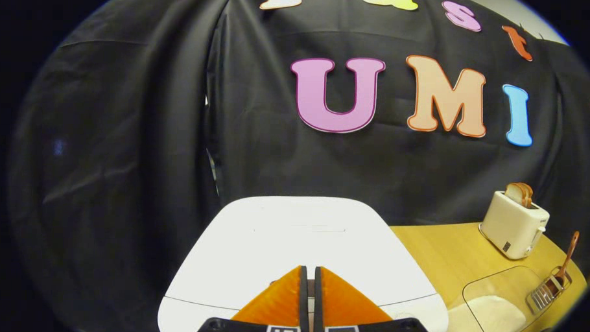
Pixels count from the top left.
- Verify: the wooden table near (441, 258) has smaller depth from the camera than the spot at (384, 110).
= Yes.
